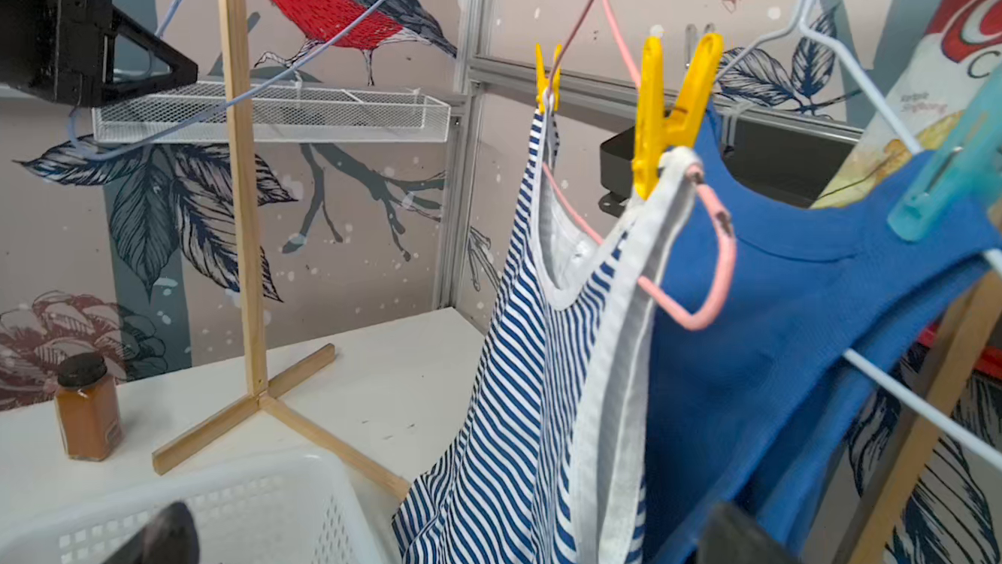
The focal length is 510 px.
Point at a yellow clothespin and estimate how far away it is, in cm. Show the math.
Position in the image: (661, 132)
Edge pixels: (637, 108), (702, 120)
Span in pixels = √((702 − 637)² + (120 − 108)²) = 66 px
Physical span ≈ 2.3 cm
Distance = focal length × physical span ÷ span in pixels = 510 × 2.3 ÷ 66 = 17.8 cm
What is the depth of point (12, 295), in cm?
63.8
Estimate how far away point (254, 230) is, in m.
0.583
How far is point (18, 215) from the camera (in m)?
0.615
